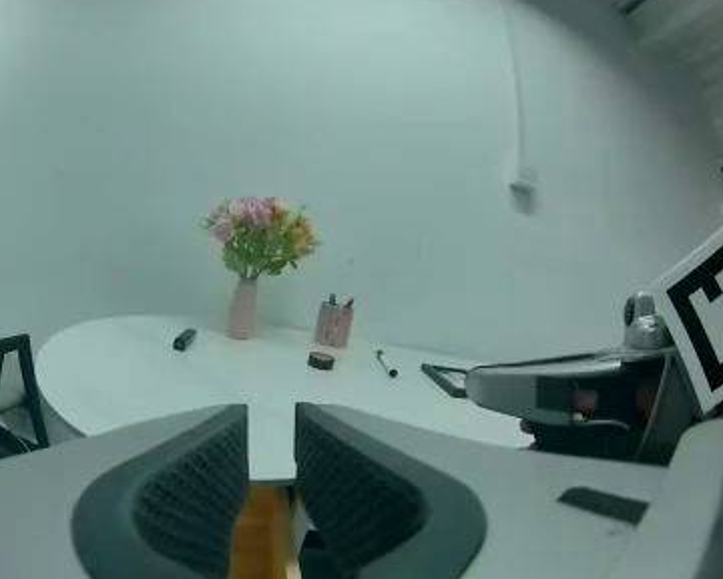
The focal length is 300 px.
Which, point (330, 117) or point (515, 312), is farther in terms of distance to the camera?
point (515, 312)

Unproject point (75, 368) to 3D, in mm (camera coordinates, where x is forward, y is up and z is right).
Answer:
(275, -116, -353)

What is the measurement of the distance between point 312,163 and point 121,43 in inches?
35.11

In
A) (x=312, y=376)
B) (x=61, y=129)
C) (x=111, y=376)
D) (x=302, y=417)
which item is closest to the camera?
(x=302, y=417)

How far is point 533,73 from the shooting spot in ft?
3.355

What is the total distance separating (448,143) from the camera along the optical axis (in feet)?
3.103

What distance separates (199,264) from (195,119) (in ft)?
1.543

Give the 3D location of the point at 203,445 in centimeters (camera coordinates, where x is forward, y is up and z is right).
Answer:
(7.8, -4.8, -4.4)

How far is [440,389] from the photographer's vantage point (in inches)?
24.10

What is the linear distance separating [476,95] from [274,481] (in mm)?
1212

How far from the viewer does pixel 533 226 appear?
1.037 metres

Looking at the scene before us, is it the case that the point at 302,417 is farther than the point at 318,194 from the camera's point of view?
No

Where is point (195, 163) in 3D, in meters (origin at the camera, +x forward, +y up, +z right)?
(0.774, 0.383, -0.489)

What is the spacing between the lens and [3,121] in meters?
0.555

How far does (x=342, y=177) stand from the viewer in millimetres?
875

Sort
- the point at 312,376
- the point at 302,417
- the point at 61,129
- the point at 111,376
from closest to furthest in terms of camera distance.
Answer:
the point at 302,417
the point at 111,376
the point at 312,376
the point at 61,129

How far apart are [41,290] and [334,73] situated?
1271mm

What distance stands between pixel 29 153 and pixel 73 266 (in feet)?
1.688

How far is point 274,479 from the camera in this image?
9.67 inches

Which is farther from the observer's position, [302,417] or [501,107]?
[501,107]

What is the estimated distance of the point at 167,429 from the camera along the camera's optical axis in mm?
81

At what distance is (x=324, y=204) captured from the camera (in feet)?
2.847

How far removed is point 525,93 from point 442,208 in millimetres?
613
